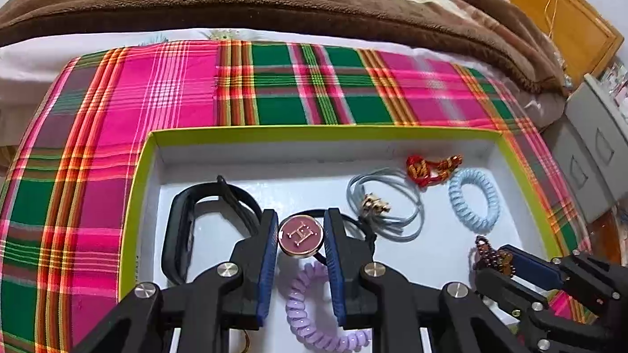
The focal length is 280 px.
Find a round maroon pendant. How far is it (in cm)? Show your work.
Position in the image: (301, 237)
Opposite edges: (300, 213), (300, 258)
Span in pixels = 258 - 213 = 45 px
True span ≈ 2.0 cm
Depth = focal length × true span / span in pixels = 280 × 2.0 / 45 = 12.4 cm
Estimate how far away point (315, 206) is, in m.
0.17
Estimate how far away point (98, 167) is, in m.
0.15
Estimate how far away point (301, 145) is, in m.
0.17
